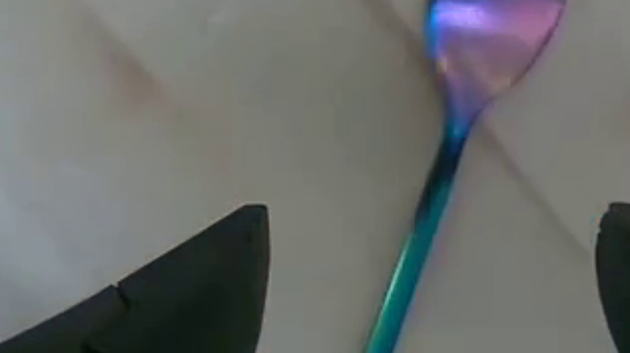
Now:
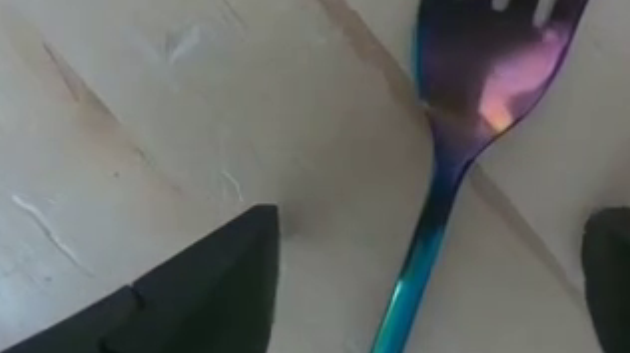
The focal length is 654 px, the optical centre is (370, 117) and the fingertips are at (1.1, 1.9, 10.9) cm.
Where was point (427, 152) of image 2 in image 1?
[436, 111]
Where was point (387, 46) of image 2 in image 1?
[401, 13]
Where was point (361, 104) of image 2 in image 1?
[378, 67]
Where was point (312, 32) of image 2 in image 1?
[336, 4]
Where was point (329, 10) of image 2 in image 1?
out of view
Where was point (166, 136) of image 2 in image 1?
[201, 100]
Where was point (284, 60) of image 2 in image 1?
[310, 29]
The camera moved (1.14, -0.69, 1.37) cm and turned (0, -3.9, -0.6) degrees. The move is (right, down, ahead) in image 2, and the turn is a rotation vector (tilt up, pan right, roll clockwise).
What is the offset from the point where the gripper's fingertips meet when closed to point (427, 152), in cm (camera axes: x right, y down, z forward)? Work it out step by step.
In image 1: (436, 111)
Lens distortion: small
Without the rotation = (436, 111) rotated by (0, 3.9, 0.6) degrees = (481, 112)
Parallax in x = 481 - 427 = 54 px
Pixels from centre = 481 - 370 = 111 px
Depth = (focal length × move right - pixels from centre × move ahead) / parallax = (654 × 1.14 - 111 × 1.37) / 54 = (745.56 - 152.07) / 54 = 593.49 / 54 = 11.0 cm
Right of the camera = (x - centre x) × depth / focal length = (427 - 370) × 11.0 / 654 = 1.0 cm
Down from the camera = (y - centre y) × depth / focal length = (152 - 117) × 11.0 / 654 = 0.6 cm
From the fingertips = (right, down, depth) - fingertips = (1.0, 0.6, 11.0) - (1.1, 1.9, 10.9) = (-0.1, -1.3, 0.1) cm
If I closed now, would that point be between the fingertips? maybe
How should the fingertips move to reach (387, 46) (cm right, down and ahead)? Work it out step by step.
In image 1: (401, 13)
Lens distortion: small
Without the rotation = (401, 13) rotated by (0, 3.9, 0.6) degrees = (447, 13)
Parallax in x = 447 - 387 = 60 px
Pixels from centre = 447 - 370 = 77 px
Depth = (focal length × move right - pixels from centre × move ahead) / parallax = (654 × 1.14 - 77 × 1.37) / 60 = (745.56 - 105.49) / 60 = 640.07 / 60 = 10.7 cm
Right of the camera = (x - centre x) × depth / focal length = (387 - 370) × 10.7 / 654 = 0.3 cm
Down from the camera = (y - centre y) × depth / focal length = (46 - 117) × 10.7 / 654 = -1.2 cm
From the fingertips = (right, down, depth) - fingertips = (0.3, -1.2, 10.7) - (1.1, 1.9, 10.9) = (-0.8, -3.1, -0.2) cm
If I closed now, would that point be between the fingertips? no
